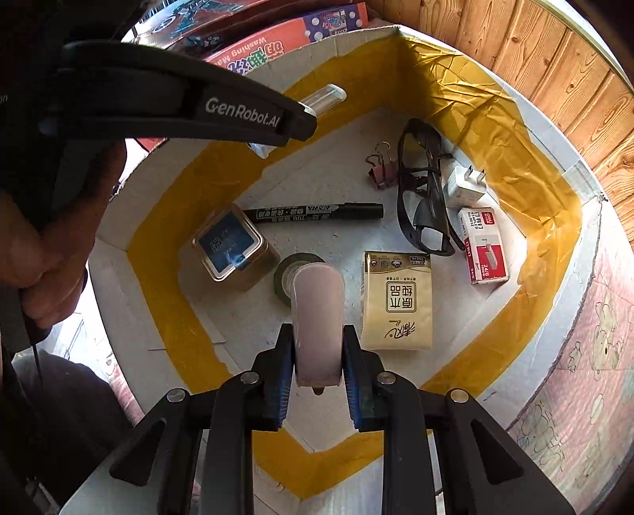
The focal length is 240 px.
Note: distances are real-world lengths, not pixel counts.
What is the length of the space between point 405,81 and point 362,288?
0.717 ft

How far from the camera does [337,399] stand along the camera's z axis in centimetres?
19.3

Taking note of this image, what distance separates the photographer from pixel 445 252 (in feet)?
0.580

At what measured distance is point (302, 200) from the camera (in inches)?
8.79

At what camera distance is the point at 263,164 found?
0.666 ft

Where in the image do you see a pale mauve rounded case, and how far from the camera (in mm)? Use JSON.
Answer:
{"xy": [318, 321], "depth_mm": 98}

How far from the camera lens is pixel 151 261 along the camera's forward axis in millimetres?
175

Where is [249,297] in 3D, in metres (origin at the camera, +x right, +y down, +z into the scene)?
(-0.062, 0.027, 0.216)

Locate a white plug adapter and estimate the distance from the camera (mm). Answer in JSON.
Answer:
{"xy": [463, 186], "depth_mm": 167}

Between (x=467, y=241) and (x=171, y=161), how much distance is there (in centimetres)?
24.4

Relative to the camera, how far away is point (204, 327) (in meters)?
0.205

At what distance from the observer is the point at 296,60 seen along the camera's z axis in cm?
12.4

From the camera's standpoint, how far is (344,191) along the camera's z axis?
222mm

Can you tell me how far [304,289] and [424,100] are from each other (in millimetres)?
233

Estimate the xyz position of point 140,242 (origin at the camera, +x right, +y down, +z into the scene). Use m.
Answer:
(-0.140, -0.020, 0.157)

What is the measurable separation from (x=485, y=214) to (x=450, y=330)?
11.3 centimetres

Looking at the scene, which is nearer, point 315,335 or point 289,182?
point 315,335

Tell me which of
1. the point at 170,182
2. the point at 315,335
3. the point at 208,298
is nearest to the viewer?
the point at 315,335

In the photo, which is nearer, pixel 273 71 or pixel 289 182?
pixel 273 71
